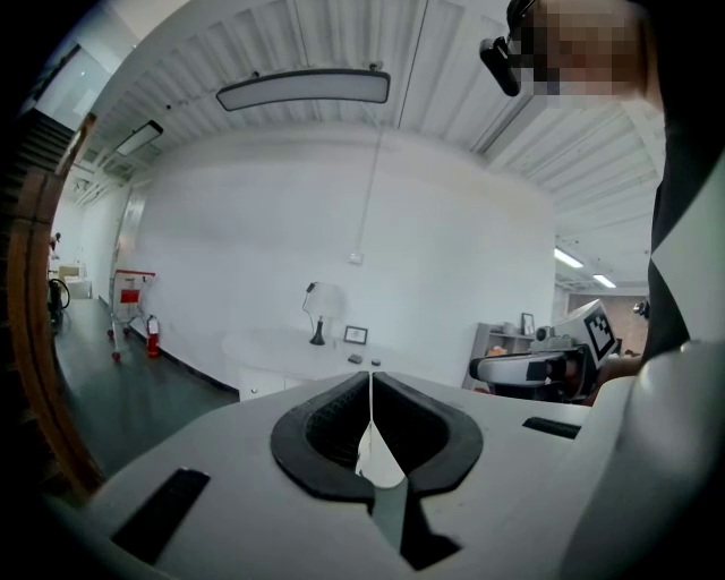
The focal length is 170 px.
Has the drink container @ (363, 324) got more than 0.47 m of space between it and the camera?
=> I can't spot any drink container.
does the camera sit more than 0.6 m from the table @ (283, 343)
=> yes
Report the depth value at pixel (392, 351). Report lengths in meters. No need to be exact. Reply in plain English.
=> I'd estimate 1.1 m.
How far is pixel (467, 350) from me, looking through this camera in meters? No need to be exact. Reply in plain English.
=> About 1.2 m.
